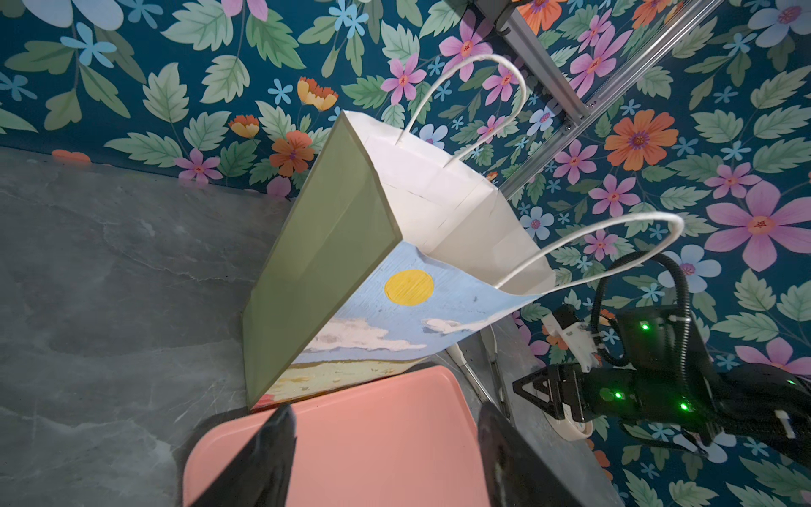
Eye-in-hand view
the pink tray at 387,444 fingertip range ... 31.6 cm.
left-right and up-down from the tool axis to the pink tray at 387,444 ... Right: 0.1 cm; down: 27.3 cm.
